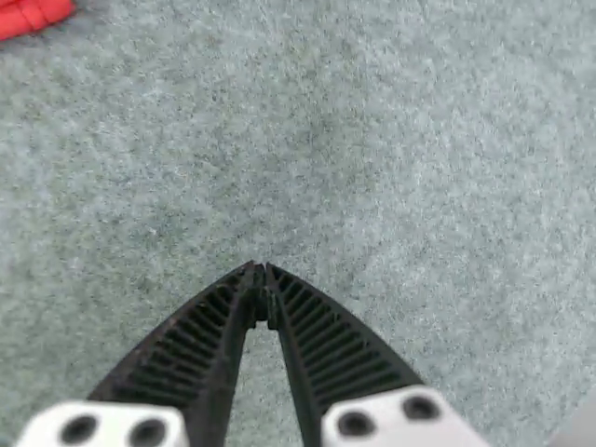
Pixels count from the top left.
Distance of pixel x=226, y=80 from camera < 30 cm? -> Yep
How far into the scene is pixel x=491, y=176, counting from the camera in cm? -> 21.9
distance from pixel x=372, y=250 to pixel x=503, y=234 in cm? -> 7.4
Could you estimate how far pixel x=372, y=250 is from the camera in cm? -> 19.8
